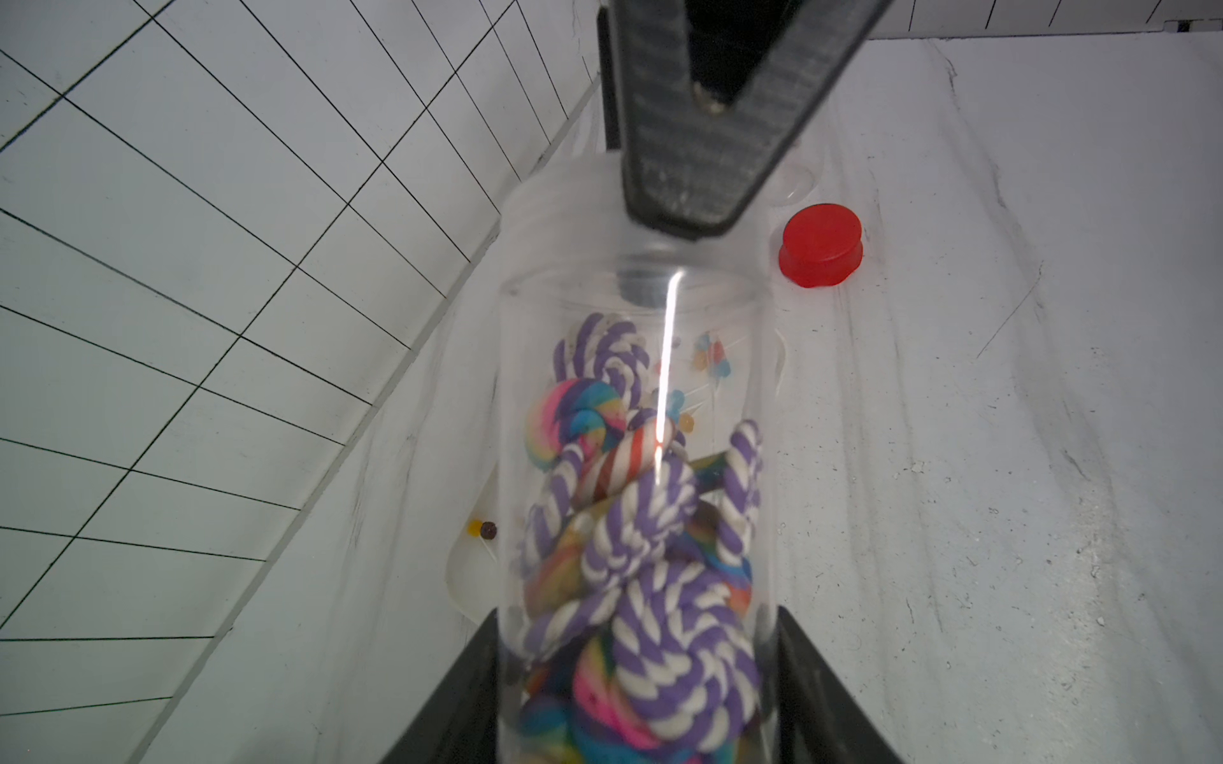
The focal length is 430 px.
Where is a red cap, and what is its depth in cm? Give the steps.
Position in the image: (820, 245)
Edges: (820, 204), (820, 287)
Span in the image = 287 - 204 = 83 px
Physical span ~ 6.9 cm
Depth = focal length * physical span / span in the image = 430 * 6.9 / 83 = 35.7 cm
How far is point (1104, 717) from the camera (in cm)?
22.9
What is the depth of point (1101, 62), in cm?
39.6
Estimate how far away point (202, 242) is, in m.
0.36
